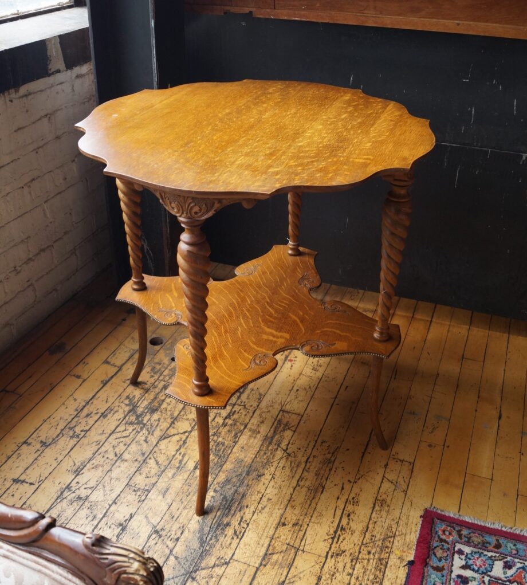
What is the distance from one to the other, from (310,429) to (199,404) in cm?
57

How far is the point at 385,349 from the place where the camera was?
6.49 feet

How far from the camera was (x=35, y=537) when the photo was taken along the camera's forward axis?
0.81m

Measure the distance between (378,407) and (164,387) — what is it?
761 millimetres

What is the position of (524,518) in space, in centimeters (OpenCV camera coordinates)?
(73, 64, 189)

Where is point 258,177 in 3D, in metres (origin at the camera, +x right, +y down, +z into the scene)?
(-0.01, -0.27, 1.57)

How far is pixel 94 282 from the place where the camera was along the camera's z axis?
293 cm

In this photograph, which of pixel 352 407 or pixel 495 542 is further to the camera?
pixel 352 407

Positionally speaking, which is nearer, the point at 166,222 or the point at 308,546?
the point at 308,546

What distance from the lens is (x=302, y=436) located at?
218 centimetres

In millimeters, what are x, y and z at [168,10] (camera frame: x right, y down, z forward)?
(-348, -1037, 2467)

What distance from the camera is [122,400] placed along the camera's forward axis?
2.31 meters

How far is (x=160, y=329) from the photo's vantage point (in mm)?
2697

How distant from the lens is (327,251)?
9.55ft

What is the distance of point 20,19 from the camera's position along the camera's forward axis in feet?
8.44

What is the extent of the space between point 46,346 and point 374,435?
1.27m

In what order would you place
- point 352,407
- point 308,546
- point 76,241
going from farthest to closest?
point 76,241, point 352,407, point 308,546

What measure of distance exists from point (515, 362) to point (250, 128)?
138 centimetres

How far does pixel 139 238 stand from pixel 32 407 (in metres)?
0.69

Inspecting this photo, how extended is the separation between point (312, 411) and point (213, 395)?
1.92 ft

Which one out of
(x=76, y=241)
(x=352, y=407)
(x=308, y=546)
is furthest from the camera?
(x=76, y=241)

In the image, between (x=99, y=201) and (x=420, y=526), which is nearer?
(x=420, y=526)

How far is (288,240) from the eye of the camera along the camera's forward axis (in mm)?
2836
